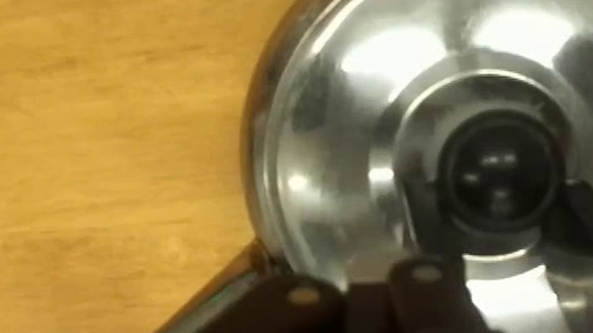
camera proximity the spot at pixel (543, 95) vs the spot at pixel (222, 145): the spot at pixel (543, 95)
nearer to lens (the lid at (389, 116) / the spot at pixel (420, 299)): the spot at pixel (420, 299)
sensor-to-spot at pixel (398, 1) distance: 0.176 m
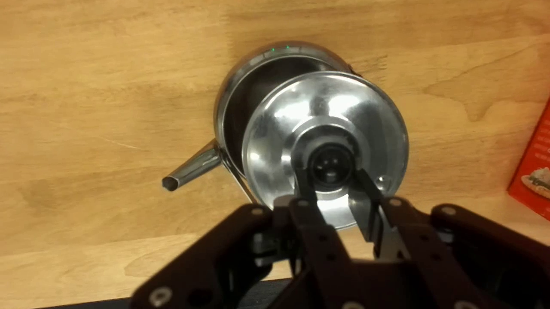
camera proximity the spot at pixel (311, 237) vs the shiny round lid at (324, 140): the spot at pixel (311, 237)
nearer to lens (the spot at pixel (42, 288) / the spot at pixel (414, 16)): the spot at pixel (414, 16)
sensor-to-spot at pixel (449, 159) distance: 0.305 m
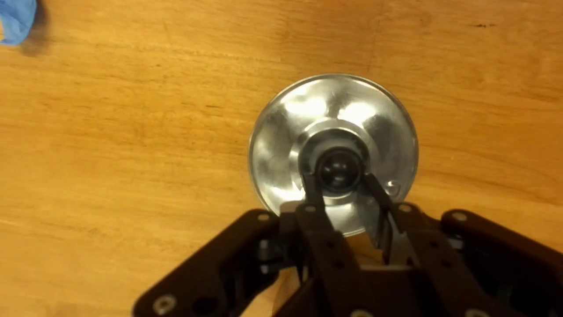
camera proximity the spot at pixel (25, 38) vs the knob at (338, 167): the knob at (338, 167)
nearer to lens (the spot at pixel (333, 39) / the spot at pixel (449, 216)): the spot at pixel (449, 216)
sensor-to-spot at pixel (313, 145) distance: 0.179 m
